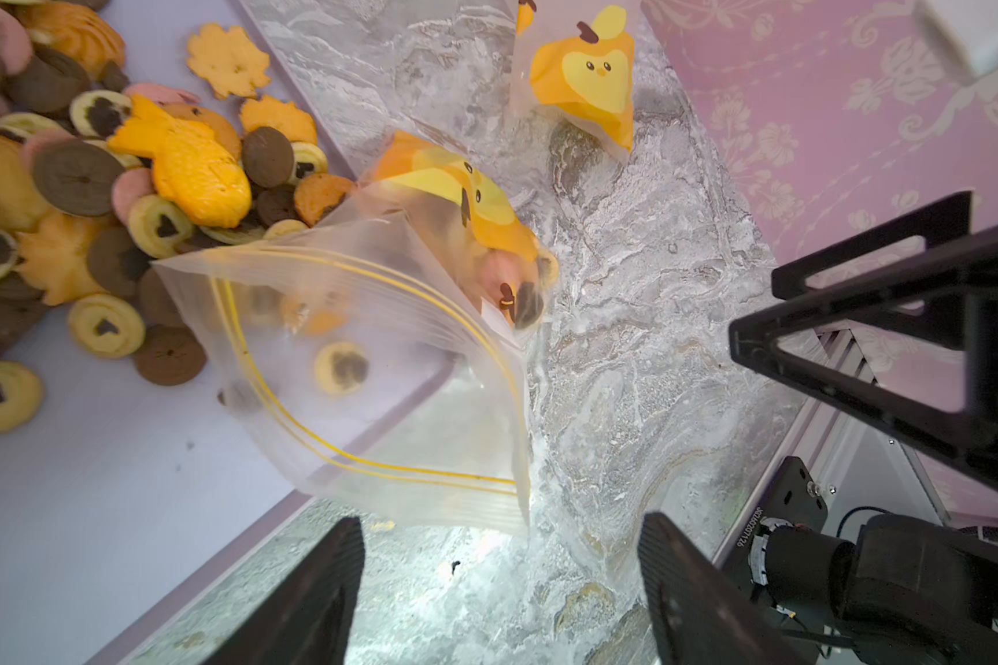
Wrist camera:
gripper line-up move for the ziploc bag @ (575, 8) - right: 6.0 cm / up: 15.3 cm
forward reach from the jaw tips to the ziploc bag @ (575, 8) - 33.5 cm
